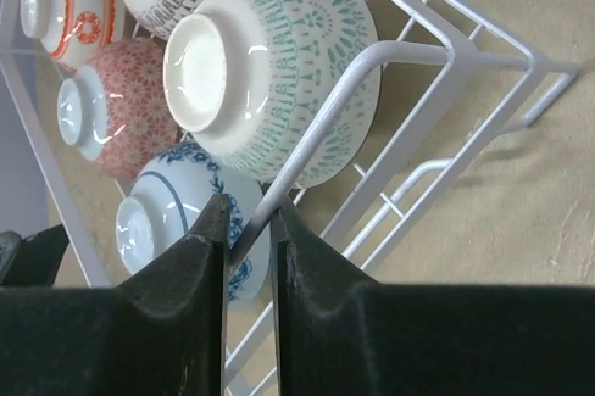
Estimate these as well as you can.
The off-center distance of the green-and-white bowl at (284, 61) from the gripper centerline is 0.5 inches right.
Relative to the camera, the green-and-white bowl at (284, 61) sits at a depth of 7.6 inches.
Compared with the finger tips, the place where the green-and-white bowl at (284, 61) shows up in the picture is higher.
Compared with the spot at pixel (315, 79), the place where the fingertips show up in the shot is lower.
